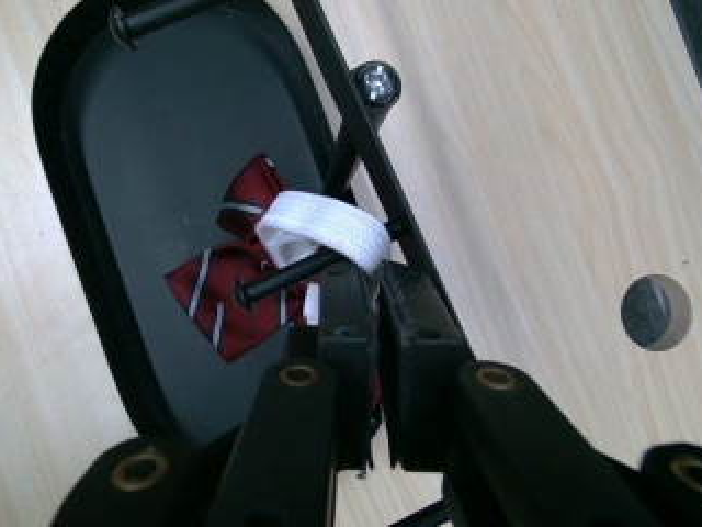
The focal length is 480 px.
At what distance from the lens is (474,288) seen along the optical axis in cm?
30.2

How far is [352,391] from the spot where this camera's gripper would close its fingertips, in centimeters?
3.7

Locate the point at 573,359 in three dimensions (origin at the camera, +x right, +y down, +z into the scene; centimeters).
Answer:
(14.0, 6.0, 30.9)

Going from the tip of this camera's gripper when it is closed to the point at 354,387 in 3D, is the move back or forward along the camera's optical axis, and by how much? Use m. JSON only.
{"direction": "back", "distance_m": 0.035}

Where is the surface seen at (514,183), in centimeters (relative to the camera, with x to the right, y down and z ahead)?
(10.3, -5.1, 30.8)

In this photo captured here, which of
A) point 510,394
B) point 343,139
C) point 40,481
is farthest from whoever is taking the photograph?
point 40,481

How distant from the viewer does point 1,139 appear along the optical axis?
26.9 cm

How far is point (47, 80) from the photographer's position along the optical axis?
265mm

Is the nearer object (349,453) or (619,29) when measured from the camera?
(349,453)

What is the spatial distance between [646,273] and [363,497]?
0.751ft

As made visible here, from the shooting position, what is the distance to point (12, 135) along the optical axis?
0.884 feet

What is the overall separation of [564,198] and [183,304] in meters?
0.25

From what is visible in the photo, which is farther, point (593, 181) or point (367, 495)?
point (593, 181)

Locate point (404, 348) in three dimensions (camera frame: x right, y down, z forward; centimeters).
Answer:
(0.8, 1.3, 7.6)

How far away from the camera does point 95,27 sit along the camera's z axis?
271mm

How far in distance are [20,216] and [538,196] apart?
0.32 meters

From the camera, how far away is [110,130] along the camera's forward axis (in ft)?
0.90

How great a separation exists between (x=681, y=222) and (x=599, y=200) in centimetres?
5.7

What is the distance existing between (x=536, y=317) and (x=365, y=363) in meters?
0.26

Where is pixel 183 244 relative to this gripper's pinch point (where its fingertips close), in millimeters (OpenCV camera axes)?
(-101, -20, 164)

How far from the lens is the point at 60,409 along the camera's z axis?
0.875 feet

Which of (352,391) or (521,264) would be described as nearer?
(352,391)

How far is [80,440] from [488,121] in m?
0.32

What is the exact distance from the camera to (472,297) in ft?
0.99

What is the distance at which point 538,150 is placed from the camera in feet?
1.02

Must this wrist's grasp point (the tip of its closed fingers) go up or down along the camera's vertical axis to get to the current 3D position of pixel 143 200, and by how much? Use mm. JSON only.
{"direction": "up", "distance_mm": 46}

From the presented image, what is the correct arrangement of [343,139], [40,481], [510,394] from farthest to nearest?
[40,481], [343,139], [510,394]
